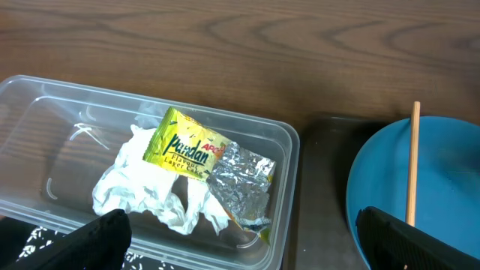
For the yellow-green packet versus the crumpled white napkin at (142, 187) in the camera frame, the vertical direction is up.
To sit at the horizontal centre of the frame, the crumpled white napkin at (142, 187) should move right.
